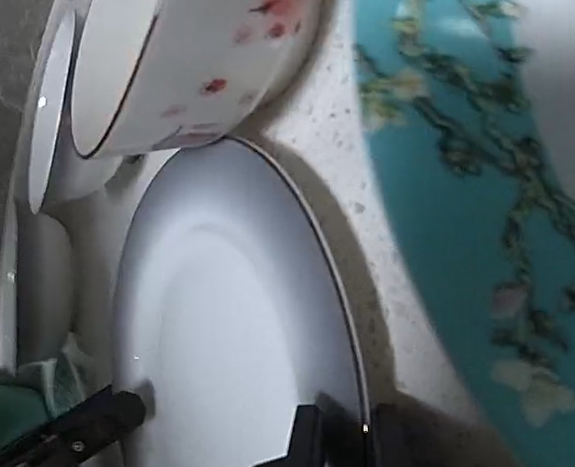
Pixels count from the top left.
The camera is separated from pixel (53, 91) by 30 centimetres.
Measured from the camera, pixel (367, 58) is 10 centimetres away.
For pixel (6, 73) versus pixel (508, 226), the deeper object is pixel (6, 73).
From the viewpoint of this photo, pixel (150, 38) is 12 centimetres away.
